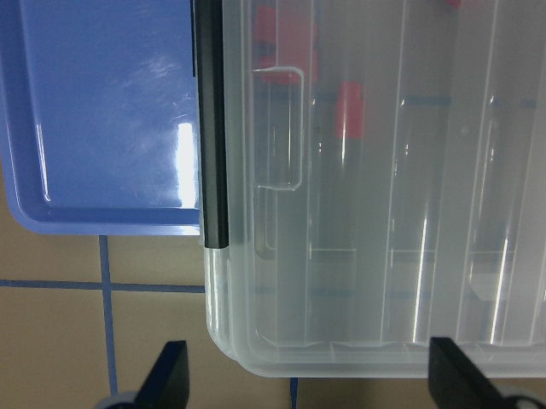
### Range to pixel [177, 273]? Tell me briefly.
It's roughly 51.4 cm from the lens.

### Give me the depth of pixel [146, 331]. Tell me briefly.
53.9 cm, roughly.

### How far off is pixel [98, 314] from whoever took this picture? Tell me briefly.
About 53.1 cm.

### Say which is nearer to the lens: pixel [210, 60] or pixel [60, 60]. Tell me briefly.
Pixel [210, 60] is nearer.

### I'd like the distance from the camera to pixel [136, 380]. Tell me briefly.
Roughly 56.3 cm from the viewpoint.

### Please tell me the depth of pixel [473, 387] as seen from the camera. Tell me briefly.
11.1 cm.

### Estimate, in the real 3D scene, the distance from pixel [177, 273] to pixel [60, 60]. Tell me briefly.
I'd say 28.3 cm.

